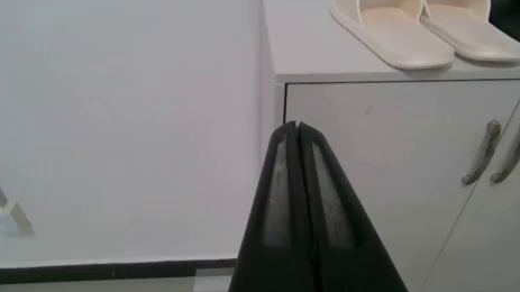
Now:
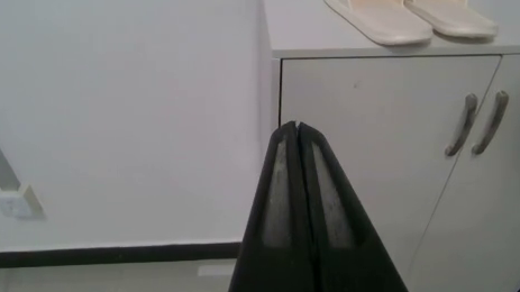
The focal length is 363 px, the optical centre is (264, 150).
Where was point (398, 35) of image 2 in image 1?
[417, 58]
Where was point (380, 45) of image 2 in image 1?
[396, 69]
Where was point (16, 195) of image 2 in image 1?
[2, 212]
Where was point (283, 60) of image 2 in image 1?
[288, 84]
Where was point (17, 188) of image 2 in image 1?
[3, 204]
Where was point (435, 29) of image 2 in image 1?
[457, 52]
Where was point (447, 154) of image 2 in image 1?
[464, 182]
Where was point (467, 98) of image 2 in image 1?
[489, 124]
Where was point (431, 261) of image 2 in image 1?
[441, 288]
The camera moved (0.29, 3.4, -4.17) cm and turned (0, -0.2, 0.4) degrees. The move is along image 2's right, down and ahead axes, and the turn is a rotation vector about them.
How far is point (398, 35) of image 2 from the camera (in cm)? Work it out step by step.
In image 1: (417, 58)
Lens distortion: small
With the camera's turn undone = (417, 58) rotated by (0, 0.2, -0.4) degrees = (418, 57)
Disparity in y = 57 - 35 = 22 px
Pixels from centre = 57 - 150 = -93 px
Depth = (focal length * move down - pixels from centre * move ahead) / disparity = (363 * 3.4 - (-93) * (-4.17)) / 22 = (1234.2 - 387.81) / 22 = 846.39 / 22 = 38.5 cm
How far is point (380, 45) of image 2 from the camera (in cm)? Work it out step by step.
In image 1: (396, 69)
Lens distortion: small
With the camera's turn undone = (396, 69) rotated by (0, 0.2, -0.4) degrees = (397, 68)
Disparity in y = 68 - 45 = 23 px
Pixels from centre = 68 - 150 = -82 px
Depth = (focal length * move down - pixels from centre * move ahead) / disparity = (363 * 3.4 - (-82) * (-4.17)) / 23 = (1234.2 - 341.94) / 23 = 892.26 / 23 = 38.8 cm
